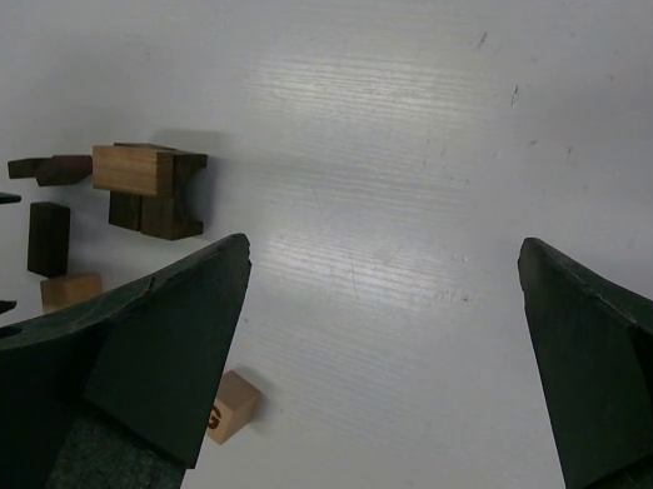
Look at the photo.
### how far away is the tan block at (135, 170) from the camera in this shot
318 millimetres

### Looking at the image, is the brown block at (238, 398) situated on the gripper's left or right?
left

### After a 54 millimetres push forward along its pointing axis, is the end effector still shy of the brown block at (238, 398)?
no

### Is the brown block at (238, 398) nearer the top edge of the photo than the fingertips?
no

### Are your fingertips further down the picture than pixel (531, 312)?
no

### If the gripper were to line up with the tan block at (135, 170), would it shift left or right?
left

